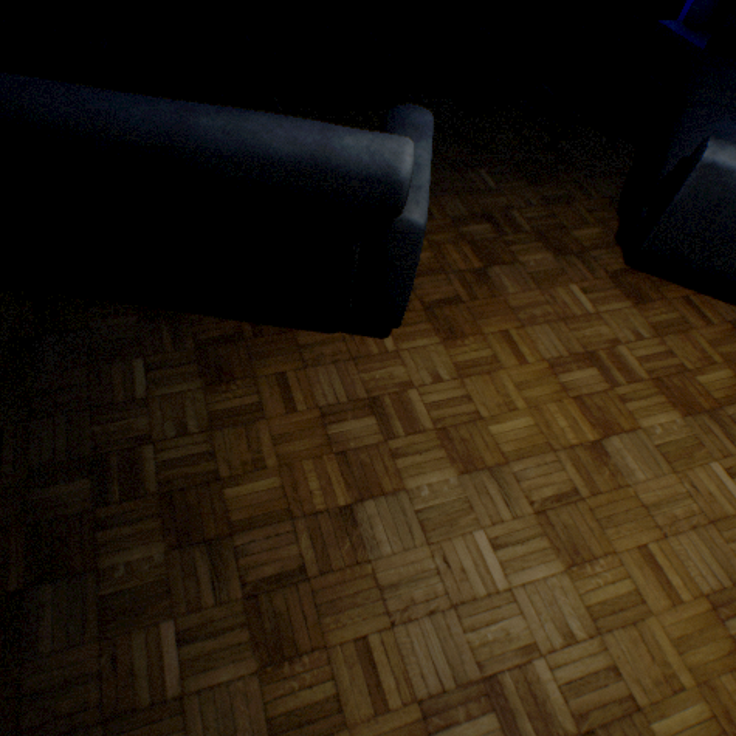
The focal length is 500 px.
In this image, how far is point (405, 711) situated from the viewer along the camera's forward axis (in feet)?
5.25

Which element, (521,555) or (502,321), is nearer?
(521,555)

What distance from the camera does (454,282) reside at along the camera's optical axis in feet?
9.86

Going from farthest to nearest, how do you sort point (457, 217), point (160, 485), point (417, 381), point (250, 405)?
point (457, 217) > point (417, 381) > point (250, 405) > point (160, 485)

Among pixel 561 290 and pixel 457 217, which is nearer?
pixel 561 290

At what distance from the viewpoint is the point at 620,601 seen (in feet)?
6.35

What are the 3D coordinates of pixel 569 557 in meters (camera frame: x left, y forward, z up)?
(-0.82, 2.02, -0.78)

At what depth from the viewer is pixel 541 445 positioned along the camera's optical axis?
235 centimetres

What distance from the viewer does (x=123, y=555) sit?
5.89ft

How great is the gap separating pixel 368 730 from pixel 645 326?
8.39ft

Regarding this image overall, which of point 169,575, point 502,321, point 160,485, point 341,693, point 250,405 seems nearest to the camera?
point 341,693

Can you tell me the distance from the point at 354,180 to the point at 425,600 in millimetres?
1606

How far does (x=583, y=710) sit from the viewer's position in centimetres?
168

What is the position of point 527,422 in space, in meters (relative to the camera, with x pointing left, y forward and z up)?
(-0.76, 2.43, -0.27)

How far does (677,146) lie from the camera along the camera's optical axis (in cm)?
317

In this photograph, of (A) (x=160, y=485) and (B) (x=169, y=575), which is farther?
(A) (x=160, y=485)

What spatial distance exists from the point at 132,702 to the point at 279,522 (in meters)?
0.77

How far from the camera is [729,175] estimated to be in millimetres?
2706

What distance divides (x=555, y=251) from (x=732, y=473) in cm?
162

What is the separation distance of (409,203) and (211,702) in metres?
1.99

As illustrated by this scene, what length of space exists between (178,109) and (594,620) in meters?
2.47

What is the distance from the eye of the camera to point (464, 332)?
2.76 meters

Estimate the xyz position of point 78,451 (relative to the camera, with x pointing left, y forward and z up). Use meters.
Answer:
(1.24, 2.04, -0.36)
